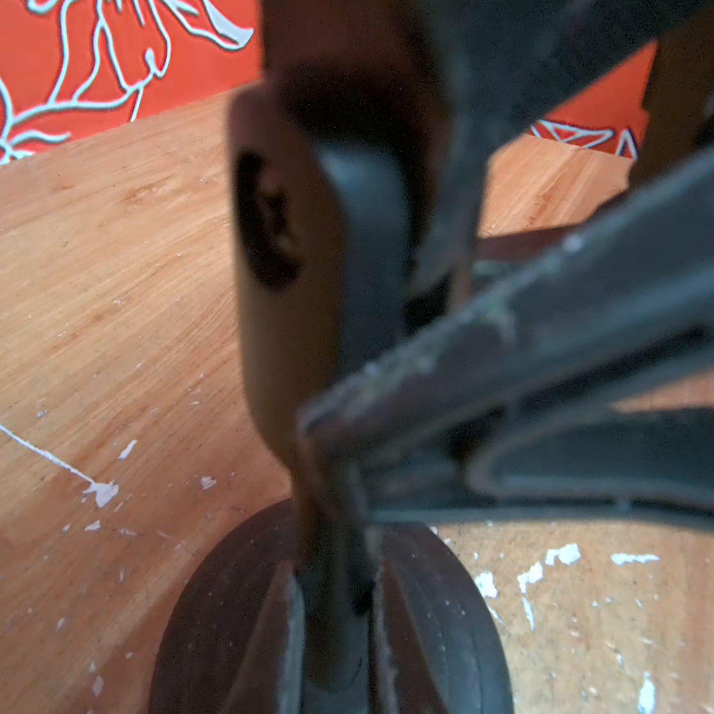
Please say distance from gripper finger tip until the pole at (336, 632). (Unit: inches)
0.8

